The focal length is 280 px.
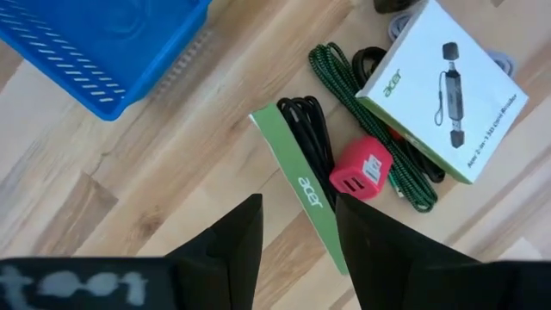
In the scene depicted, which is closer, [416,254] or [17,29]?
[416,254]

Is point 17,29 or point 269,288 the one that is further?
point 269,288

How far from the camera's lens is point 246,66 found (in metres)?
0.237

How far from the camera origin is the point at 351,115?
246 millimetres

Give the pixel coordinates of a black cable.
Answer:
(303, 128)

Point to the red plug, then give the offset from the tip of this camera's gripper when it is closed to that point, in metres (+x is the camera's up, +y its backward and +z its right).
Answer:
(362, 169), offset (0.011, -0.095, 0.052)

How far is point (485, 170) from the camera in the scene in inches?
10.11

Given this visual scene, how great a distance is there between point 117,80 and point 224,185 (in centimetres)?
12.6

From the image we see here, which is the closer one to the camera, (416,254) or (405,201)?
(416,254)

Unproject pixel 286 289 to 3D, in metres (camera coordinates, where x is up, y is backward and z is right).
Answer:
(-0.130, -0.274, 0.009)

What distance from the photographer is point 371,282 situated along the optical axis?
7.6cm

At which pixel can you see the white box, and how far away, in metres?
[441,82], 0.200 metres

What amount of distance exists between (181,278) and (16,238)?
1.067 feet

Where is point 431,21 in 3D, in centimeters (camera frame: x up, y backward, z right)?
(9.5, -19.4, 10.8)

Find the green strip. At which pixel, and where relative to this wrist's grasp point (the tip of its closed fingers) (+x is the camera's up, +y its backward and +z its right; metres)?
(303, 191), offset (-0.001, -0.057, 0.005)

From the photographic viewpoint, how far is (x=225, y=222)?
0.260 feet

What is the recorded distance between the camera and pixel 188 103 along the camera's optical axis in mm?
241

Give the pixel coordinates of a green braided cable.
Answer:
(373,123)

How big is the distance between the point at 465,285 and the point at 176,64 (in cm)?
24.5

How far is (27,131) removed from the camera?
0.794 ft

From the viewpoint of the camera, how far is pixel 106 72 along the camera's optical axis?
0.230 meters

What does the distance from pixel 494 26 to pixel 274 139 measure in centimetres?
22.6
